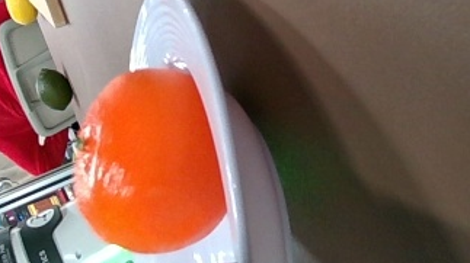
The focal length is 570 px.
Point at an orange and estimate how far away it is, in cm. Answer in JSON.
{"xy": [146, 166], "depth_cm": 18.3}
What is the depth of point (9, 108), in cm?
193.3
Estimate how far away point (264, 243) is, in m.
0.158
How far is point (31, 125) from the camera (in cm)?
204.3
